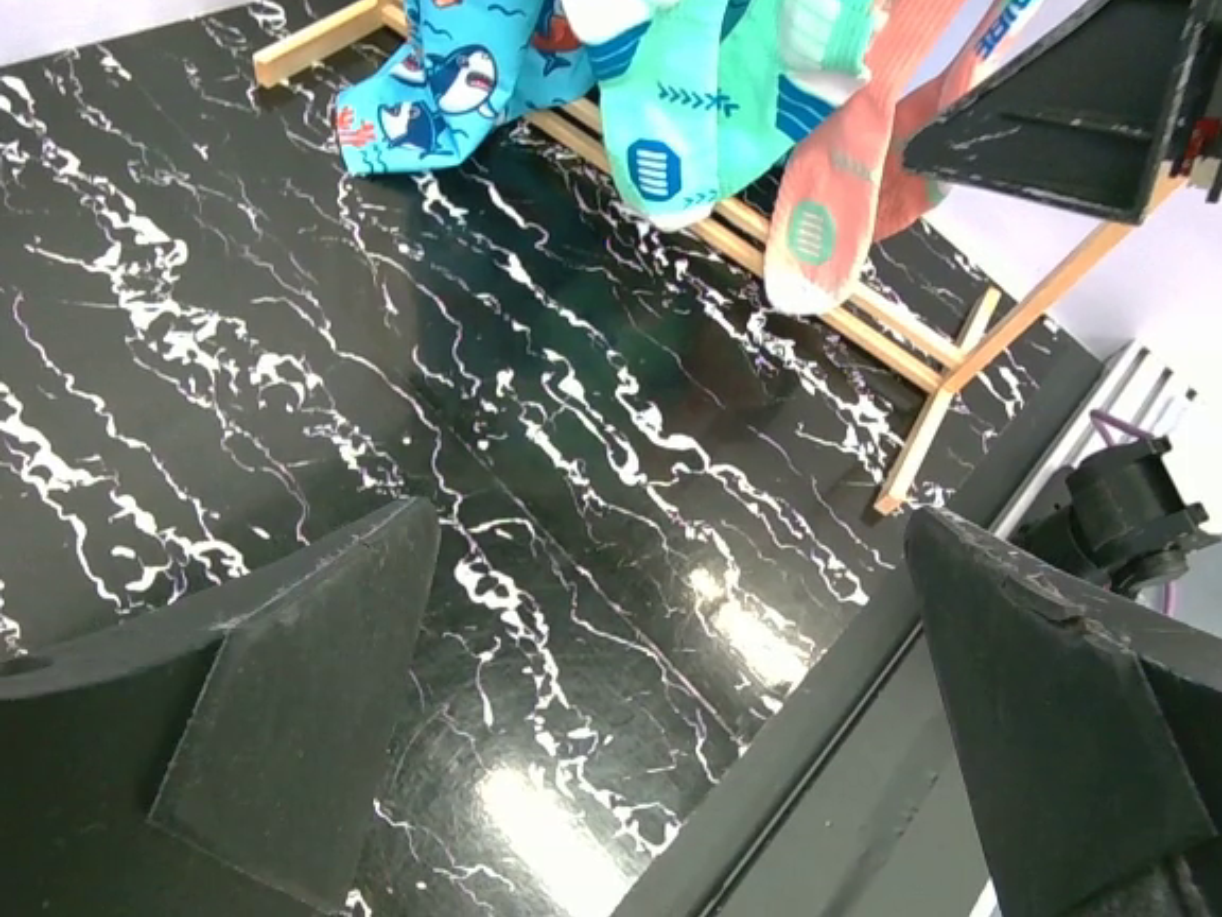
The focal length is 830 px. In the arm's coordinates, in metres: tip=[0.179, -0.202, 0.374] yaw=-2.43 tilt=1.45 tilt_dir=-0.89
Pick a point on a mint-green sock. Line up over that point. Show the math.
Mint-green sock: pixel (794, 54)
Where the gripper would land: (474, 805)
Gap right in the picture ~ 0.116 m
Gap up in the picture ~ 0.406 m
Picture right, in the arm's axes = (cos(yaw), sin(yaw)) = (cos(-2.43), sin(-2.43)) = (-0.757, -0.653)
Picture up, in the arm's axes = (-sin(yaw), cos(yaw)) = (0.653, -0.757)
Move = gap right * picture right + gap up * picture up = 0.116 * (-0.757, -0.653) + 0.406 * (0.653, -0.757) = (0.177, -0.383) m
Goal = tip + move = (0.179, -0.202) + (0.177, -0.383) = (0.356, -0.585) m
Length of the move = sqrt(0.177**2 + (-0.383)**2) = 0.422 m
Already lined up (within 0.02 m)? 0.422 >= 0.02, so no
